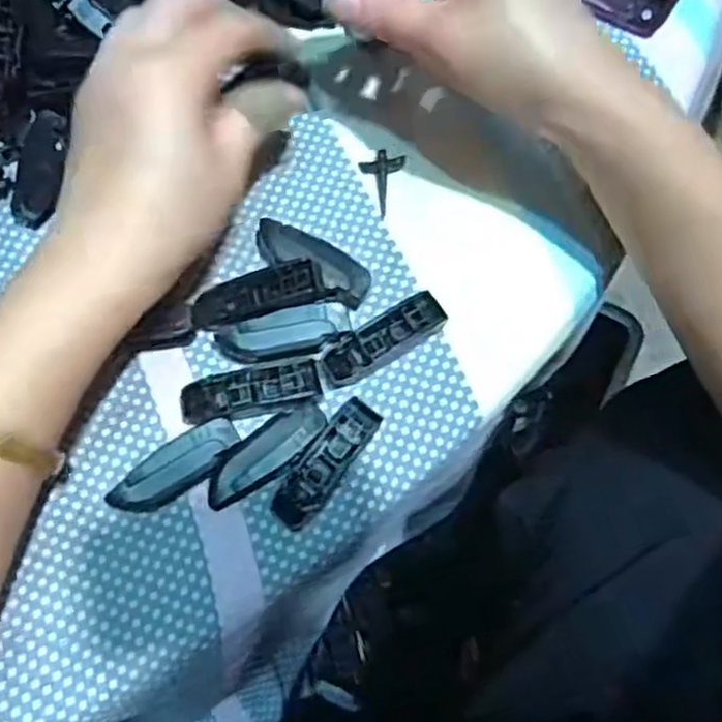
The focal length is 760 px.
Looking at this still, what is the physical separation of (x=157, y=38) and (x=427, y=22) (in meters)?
0.099

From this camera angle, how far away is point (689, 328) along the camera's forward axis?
32.1cm

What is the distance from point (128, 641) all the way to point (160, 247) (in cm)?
15.0

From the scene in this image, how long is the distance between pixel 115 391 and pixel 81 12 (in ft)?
0.552

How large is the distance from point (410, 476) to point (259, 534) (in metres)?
0.065

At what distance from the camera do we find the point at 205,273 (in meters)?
0.337

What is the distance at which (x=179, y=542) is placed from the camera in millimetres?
305

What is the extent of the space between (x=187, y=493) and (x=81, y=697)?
0.082m

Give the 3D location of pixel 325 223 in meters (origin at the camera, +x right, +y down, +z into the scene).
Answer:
(-0.018, -0.064, 0.347)

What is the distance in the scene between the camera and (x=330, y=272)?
0.323 metres

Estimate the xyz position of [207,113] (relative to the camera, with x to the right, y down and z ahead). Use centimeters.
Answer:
(-5.6, -9.0, 26.7)

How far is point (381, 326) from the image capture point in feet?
1.060

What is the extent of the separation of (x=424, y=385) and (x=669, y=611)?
173mm

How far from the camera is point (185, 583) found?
0.989 feet

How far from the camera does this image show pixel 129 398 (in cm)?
31.9

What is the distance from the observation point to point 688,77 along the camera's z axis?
15.38 inches

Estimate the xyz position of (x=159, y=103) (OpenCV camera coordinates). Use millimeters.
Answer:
(-71, -91, 259)

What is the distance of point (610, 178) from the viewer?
29.4 centimetres
